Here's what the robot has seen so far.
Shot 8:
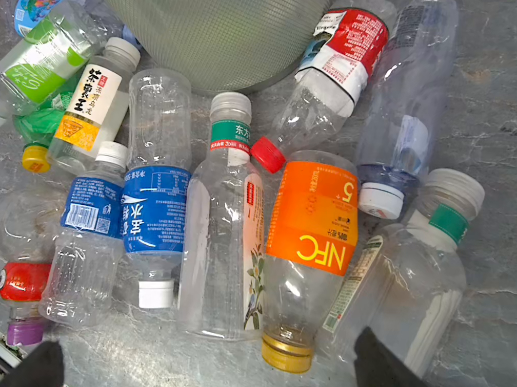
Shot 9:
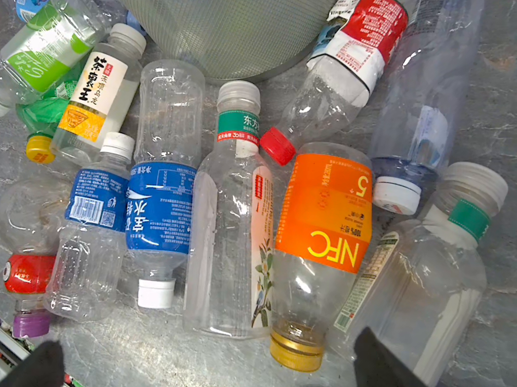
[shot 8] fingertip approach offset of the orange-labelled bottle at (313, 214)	16.0 centimetres
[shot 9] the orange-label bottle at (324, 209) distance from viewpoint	25.7 centimetres
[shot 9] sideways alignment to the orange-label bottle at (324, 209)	8.9 centimetres to the right
